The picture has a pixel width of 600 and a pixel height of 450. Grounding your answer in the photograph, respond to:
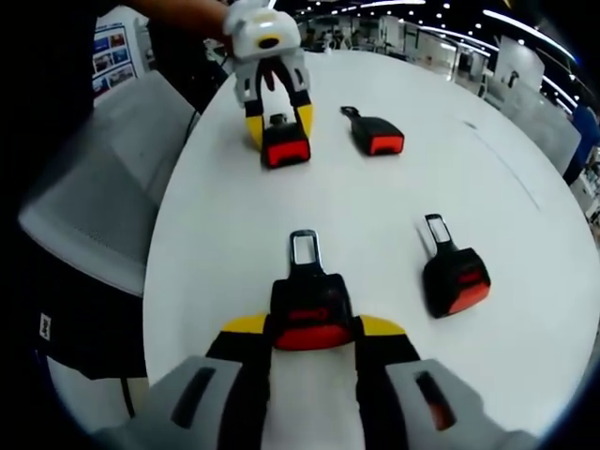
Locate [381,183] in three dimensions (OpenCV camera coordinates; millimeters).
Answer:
(76, -48, 192)

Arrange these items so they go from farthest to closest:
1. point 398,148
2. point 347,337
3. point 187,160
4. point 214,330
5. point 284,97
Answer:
point 284,97 → point 187,160 → point 398,148 → point 214,330 → point 347,337

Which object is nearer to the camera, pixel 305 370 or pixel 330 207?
pixel 305 370

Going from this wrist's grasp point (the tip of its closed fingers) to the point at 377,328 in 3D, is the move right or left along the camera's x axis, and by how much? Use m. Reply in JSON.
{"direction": "right", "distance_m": 0.031}

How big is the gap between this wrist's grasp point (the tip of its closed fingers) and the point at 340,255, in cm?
5.4

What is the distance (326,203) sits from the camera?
0.18m

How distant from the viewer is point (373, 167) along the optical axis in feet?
0.68

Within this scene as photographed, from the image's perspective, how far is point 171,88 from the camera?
28.5 cm

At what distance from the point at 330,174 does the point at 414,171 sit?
0.10 metres

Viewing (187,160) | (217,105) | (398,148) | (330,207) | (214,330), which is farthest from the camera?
(217,105)

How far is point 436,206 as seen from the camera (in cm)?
17.2

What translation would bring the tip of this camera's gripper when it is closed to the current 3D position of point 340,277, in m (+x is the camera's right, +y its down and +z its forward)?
(0.018, -0.029, 0.003)

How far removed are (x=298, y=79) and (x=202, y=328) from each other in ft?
0.94

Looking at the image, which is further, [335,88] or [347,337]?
[335,88]

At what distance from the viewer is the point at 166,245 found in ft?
0.55

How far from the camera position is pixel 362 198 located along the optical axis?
182 mm

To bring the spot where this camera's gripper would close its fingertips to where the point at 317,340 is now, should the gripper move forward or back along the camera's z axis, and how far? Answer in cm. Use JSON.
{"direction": "back", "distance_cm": 2.6}

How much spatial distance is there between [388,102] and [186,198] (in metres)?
0.41

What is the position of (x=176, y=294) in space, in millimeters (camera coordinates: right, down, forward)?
(-114, 57, 139)

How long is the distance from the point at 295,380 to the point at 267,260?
0.09 m

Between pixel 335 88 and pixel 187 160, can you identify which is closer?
pixel 187 160

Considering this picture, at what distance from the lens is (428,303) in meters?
0.12

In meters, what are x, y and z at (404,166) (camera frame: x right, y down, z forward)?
(0.115, -0.075, 0.207)

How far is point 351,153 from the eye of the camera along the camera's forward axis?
0.22m

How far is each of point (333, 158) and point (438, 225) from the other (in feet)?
0.45

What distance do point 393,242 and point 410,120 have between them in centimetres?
26.6

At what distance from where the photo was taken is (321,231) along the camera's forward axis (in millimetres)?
165
